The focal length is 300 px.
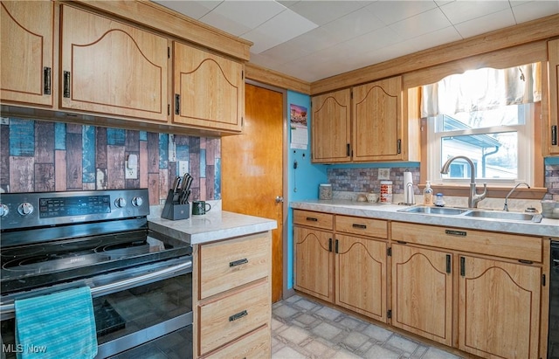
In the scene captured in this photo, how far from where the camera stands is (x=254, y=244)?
5.90ft

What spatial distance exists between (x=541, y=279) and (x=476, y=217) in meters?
0.51

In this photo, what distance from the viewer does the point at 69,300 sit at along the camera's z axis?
3.52 feet

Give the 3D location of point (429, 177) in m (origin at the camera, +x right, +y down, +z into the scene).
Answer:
(1.37, -0.02, 2.71)

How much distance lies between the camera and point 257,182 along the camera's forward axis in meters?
2.78

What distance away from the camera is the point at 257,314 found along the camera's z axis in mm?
1811

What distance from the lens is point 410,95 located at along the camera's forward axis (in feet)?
8.54

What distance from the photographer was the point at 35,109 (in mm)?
1396

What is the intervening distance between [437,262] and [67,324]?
2124 millimetres

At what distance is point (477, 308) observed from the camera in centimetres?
192

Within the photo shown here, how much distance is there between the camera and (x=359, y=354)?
2061 mm

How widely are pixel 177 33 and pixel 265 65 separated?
1025 millimetres

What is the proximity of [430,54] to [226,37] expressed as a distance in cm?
158

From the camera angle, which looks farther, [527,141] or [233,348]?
[527,141]

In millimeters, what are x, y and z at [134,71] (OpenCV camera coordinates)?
(-798, -598, 1633)

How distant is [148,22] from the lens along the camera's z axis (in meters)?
1.66

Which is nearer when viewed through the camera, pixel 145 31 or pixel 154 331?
pixel 154 331

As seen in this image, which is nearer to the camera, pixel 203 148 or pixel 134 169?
pixel 134 169

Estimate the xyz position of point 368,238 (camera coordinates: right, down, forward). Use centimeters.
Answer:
(73, 48, 244)

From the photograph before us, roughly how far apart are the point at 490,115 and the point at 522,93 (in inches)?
10.8

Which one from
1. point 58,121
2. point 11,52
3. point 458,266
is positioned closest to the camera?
point 11,52

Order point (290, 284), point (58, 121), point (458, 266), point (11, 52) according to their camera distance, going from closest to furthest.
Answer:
point (11, 52)
point (58, 121)
point (458, 266)
point (290, 284)

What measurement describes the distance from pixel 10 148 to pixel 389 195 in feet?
9.18
